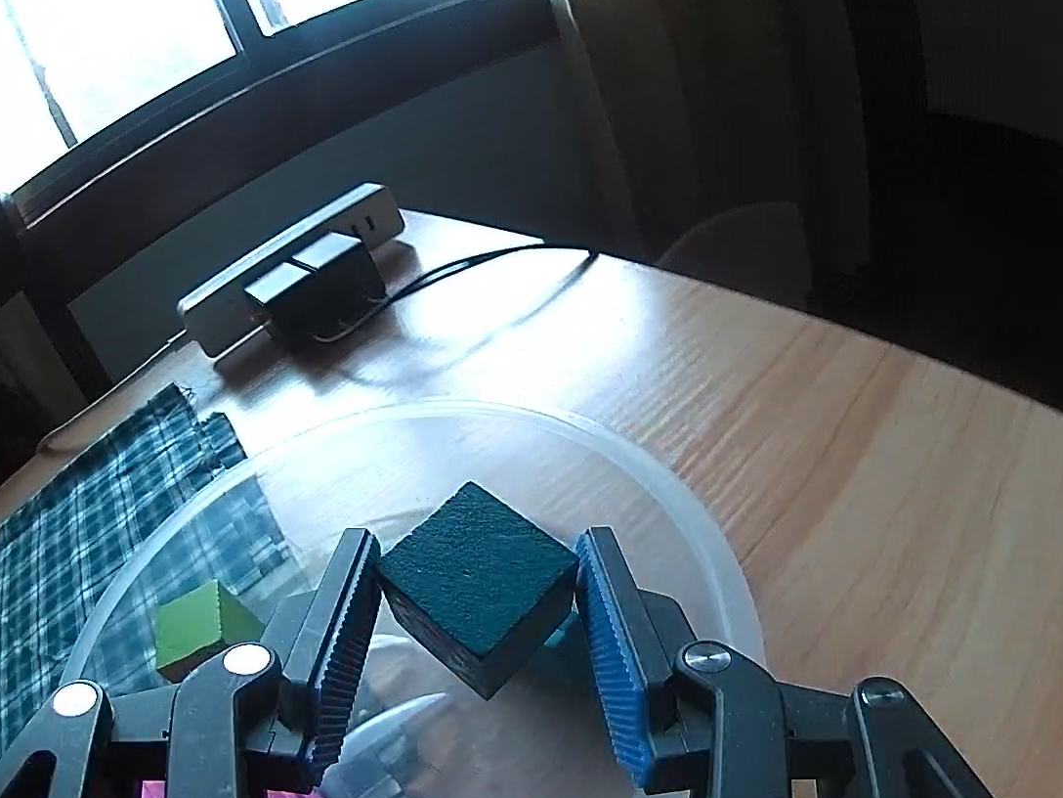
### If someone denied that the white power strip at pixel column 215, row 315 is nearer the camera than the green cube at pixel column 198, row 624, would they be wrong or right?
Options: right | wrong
right

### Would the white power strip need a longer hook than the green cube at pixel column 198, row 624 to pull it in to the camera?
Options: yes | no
yes

